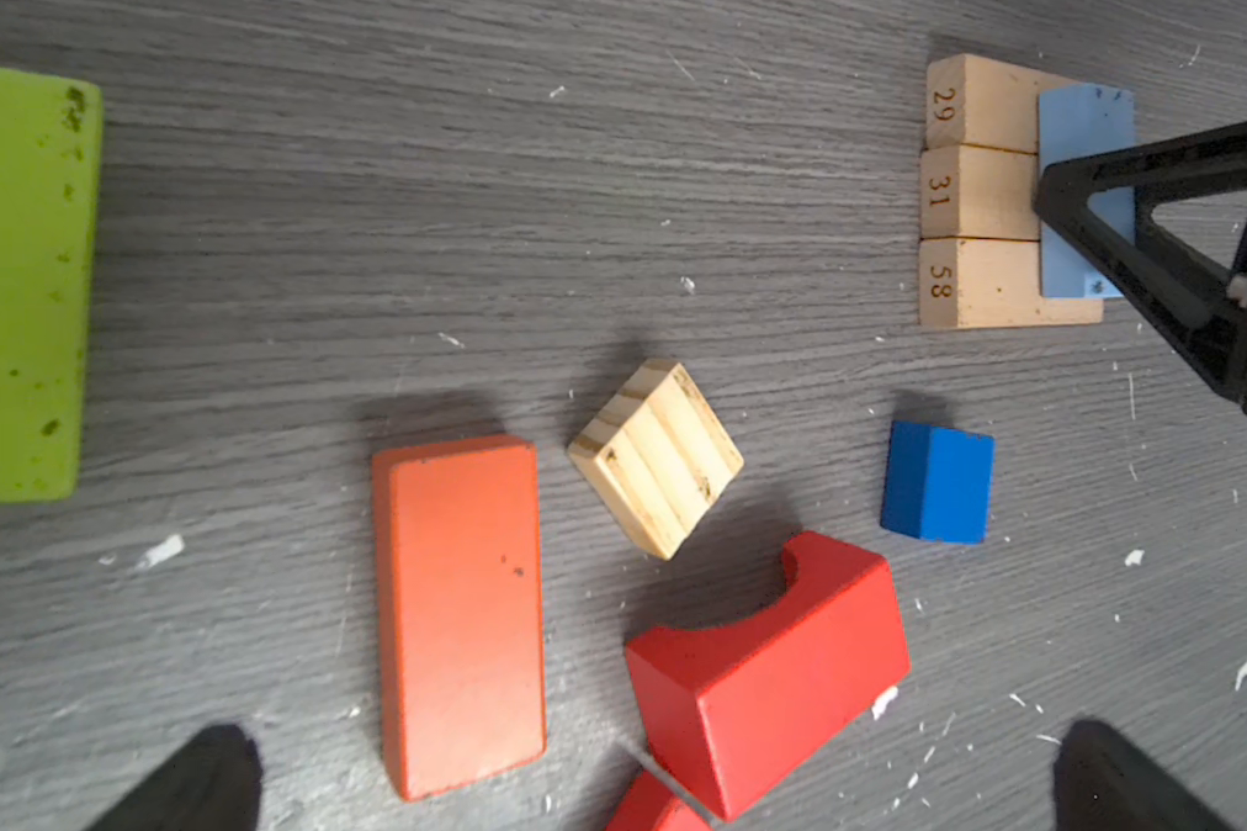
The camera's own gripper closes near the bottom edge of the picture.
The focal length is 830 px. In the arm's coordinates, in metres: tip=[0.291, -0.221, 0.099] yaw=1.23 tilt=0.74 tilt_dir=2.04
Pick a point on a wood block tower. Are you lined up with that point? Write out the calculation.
Wood block tower: pixel (990, 197)
Spot straight below the gripper: (432, 611)
Offset right in the picture ≈ 0.165 m
Offset up in the picture ≈ 0.086 m
Picture right, in the arm's axes = (cos(yaw), sin(yaw)) = (cos(1.23), sin(1.23)) = (0.334, 0.942)
Picture up, in the arm's axes = (-sin(yaw), cos(yaw)) = (-0.942, 0.334)
Move = offset right × picture right + offset up × picture up = 0.165 × (0.334, 0.942) + 0.086 × (-0.942, 0.334) = (-0.026, 0.184) m
New position = tip + move = (0.291, -0.221) + (-0.026, 0.184) = (0.265, -0.037) m
Length of the move = √((-0.026)² + 0.184²) = 0.186 m
Lined up (within 0.02 m)? 0.186 ≥ 0.02, so no
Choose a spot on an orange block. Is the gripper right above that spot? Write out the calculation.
Orange block: pixel (457, 614)
Spot straight below the gripper: (432, 611)
Offset right in the picture ≈ 0.004 m
Offset up in the picture ≈ -0.001 m
Picture right, in the arm's axes = (cos(yaw), sin(yaw)) = (cos(1.23), sin(1.23)) = (0.334, 0.942)
Picture up, in the arm's axes = (-sin(yaw), cos(yaw)) = (-0.942, 0.334)
Move = offset right × picture right + offset up × picture up = 0.004 × (0.334, 0.942) + (-0.001) × (-0.942, 0.334) = (0.002, 0.003) m
New position = tip + move = (0.291, -0.221) + (0.002, 0.003) = (0.293, -0.218) m
Length of the move = √(0.002² + 0.003²) = 0.004 m
Lined up (within 0.02 m)? 0.004 < 0.02, so yes
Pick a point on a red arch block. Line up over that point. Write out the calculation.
Red arch block: pixel (771, 672)
Spot straight below the gripper: (432, 611)
Offset right in the picture ≈ 0.071 m
Offset up in the picture ≈ -0.020 m
Picture right, in the arm's axes = (cos(yaw), sin(yaw)) = (cos(1.23), sin(1.23)) = (0.334, 0.942)
Picture up, in the arm's axes = (-sin(yaw), cos(yaw)) = (-0.942, 0.334)
Move = offset right × picture right + offset up × picture up = 0.071 × (0.334, 0.942) + (-0.020) × (-0.942, 0.334) = (0.043, 0.060) m
New position = tip + move = (0.291, -0.221) + (0.043, 0.060) = (0.334, -0.161) m
Length of the move = √(0.043² + 0.060²) = 0.074 m
Lined up already (within 0.02 m)? 0.074 ≥ 0.02, so no
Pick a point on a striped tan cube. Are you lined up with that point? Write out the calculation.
Striped tan cube: pixel (657, 456)
Spot straight below the gripper: (432, 611)
Offset right in the picture ≈ 0.050 m
Offset up in the picture ≈ 0.023 m
Picture right, in the arm's axes = (cos(yaw), sin(yaw)) = (cos(1.23), sin(1.23)) = (0.334, 0.942)
Picture up, in the arm's axes = (-sin(yaw), cos(yaw)) = (-0.942, 0.334)
Move = offset right × picture right + offset up × picture up = 0.050 × (0.334, 0.942) + 0.023 × (-0.942, 0.334) = (-0.005, 0.055) m
New position = tip + move = (0.291, -0.221) + (-0.005, 0.055) = (0.286, -0.166) m
Length of the move = √((-0.005)² + 0.055²) = 0.055 m
Lined up (within 0.02 m)? 0.055 ≥ 0.02, so no
